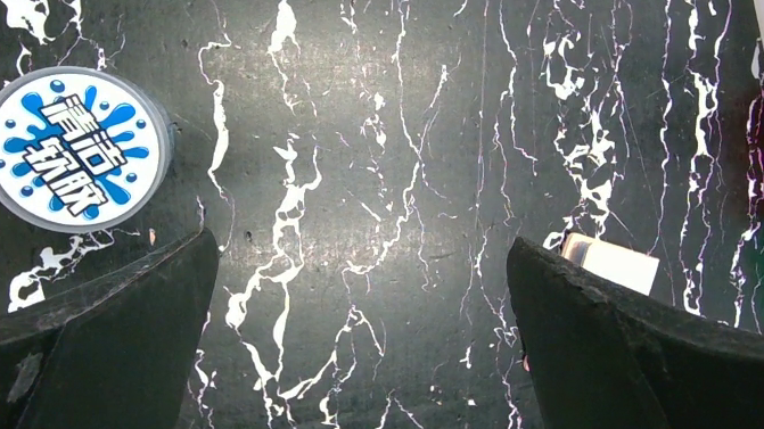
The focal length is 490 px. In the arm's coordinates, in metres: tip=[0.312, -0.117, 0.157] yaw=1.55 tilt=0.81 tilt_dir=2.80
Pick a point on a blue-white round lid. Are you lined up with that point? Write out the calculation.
Blue-white round lid: pixel (71, 159)
Where the gripper would land if lowered straight down: (282, 188)
Error right in the picture ≈ -0.091 m
Error up in the picture ≈ 0.022 m
Picture right, in the arm's axes = (cos(yaw), sin(yaw)) = (cos(1.55), sin(1.55)) = (0.021, 1.000)
Picture up, in the arm's axes = (-sin(yaw), cos(yaw)) = (-1.000, 0.021)
Move = error right · picture right + error up · picture up = -0.091 · (0.021, 1.000) + 0.022 · (-1.000, 0.021) = (-0.024, -0.091) m
Target = tip + move = (0.312, -0.117) + (-0.024, -0.091) = (0.288, -0.208) m
Length of the move = √((-0.024)² + (-0.091)²) = 0.094 m
Lined up (within 0.02 m)? 0.094 ≥ 0.02, so no
